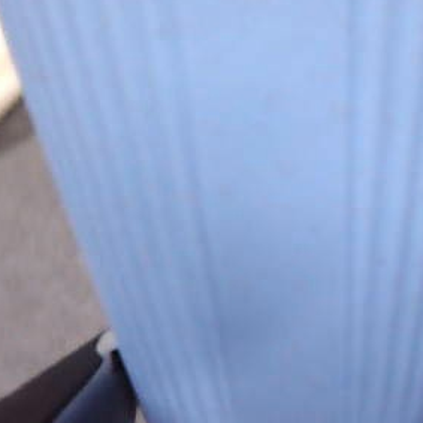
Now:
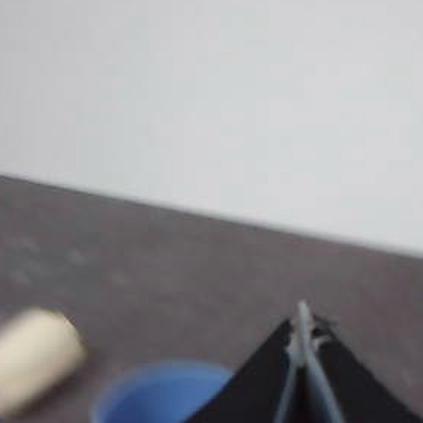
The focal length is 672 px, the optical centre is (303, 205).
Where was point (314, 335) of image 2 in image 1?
on the gripper
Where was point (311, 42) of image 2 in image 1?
out of view
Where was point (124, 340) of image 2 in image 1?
hidden
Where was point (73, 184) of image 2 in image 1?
out of view
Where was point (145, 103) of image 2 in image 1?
out of view
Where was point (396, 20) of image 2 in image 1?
out of view
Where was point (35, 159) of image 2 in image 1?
out of view
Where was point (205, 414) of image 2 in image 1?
on the gripper
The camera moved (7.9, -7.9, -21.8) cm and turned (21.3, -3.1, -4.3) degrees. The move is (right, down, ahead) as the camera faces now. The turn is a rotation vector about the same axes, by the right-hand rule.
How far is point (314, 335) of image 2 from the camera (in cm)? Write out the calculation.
In image 1: it moves with the camera, so can't triangulate
Estimated depth: about 12.1 cm
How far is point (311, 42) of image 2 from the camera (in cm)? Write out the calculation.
In image 1: out of view, so can't triangulate
Estimated depth: about 78.1 cm
